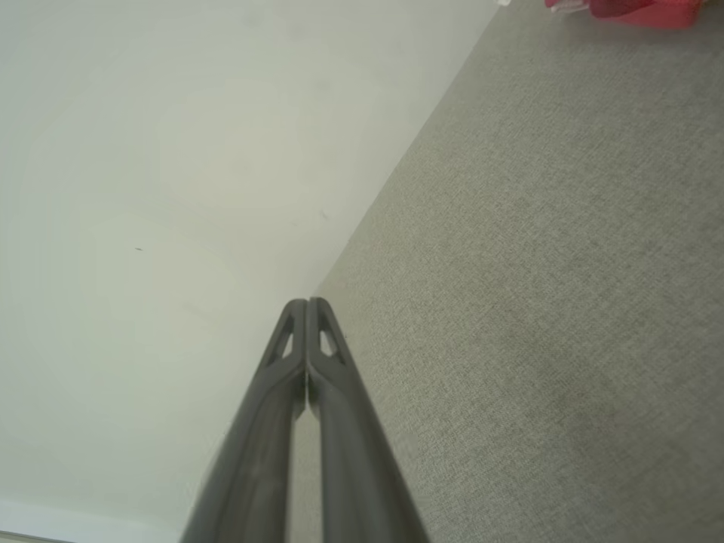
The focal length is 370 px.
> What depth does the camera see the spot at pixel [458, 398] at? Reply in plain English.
About 20.8 centimeters.
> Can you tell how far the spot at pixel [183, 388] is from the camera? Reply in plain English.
It's roughly 71.3 centimeters from the lens.
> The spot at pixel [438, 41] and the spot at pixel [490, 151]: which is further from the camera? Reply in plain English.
The spot at pixel [438, 41] sits farther back.
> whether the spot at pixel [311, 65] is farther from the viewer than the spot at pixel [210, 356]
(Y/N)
N
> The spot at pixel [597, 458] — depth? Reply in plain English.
14.5 centimeters.
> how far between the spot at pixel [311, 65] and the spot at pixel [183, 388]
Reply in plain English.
About 62.8 centimeters.
